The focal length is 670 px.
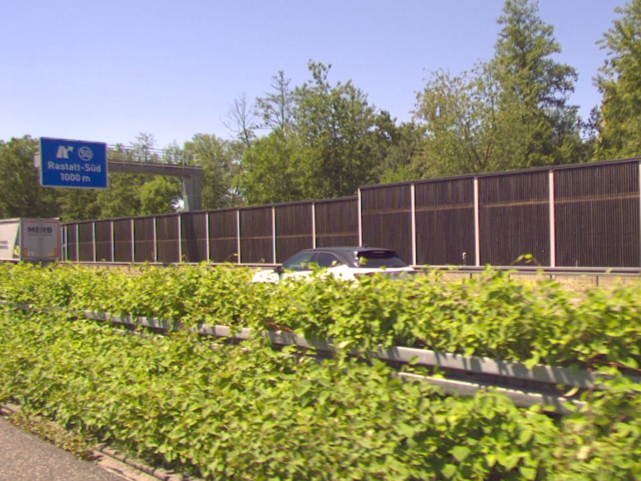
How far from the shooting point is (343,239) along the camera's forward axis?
3692 cm

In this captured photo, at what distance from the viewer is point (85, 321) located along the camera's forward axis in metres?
9.38

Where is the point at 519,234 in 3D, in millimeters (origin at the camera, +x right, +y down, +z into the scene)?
(8552, -284, 27751)

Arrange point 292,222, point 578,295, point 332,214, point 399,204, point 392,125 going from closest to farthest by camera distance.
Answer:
point 578,295 → point 399,204 → point 332,214 → point 292,222 → point 392,125

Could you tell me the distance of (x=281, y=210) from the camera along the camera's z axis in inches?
1633

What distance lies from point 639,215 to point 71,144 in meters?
36.1

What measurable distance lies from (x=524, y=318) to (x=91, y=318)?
21.8 feet

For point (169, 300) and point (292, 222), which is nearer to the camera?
point (169, 300)

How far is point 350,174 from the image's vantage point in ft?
131

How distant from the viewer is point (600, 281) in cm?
406

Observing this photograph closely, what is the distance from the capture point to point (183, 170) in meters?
51.2

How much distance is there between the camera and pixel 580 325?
3767 mm

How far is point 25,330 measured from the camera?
10.7 meters

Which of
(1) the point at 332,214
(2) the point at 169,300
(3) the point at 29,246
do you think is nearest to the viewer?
(2) the point at 169,300

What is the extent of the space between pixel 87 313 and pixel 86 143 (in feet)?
131

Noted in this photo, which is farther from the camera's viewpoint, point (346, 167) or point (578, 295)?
point (346, 167)

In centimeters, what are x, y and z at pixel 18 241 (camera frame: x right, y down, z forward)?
(-2087, 8, 5163)

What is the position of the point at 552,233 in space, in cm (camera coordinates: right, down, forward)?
(958, -29, 2639)

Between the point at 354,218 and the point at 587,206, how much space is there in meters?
14.0

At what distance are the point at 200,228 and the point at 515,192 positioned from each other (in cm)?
2703

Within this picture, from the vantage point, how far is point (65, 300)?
34.1 feet

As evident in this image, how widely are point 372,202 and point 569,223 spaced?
11.8 metres

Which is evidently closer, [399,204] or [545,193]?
[545,193]
